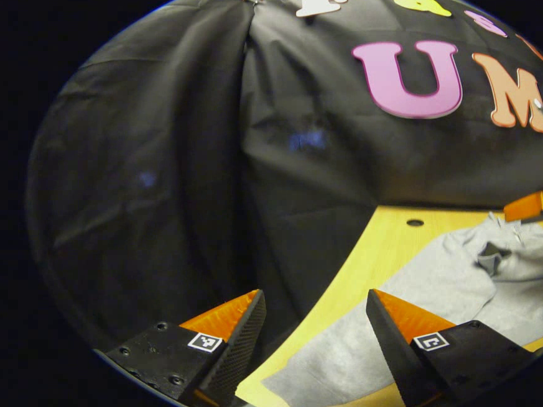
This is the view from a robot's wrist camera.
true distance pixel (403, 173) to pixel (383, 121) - 0.192 m.
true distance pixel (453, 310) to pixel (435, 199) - 0.454 m.
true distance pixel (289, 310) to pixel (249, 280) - 0.340 m.
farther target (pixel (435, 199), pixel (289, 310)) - Pixel (289, 310).
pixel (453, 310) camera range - 0.155 m.
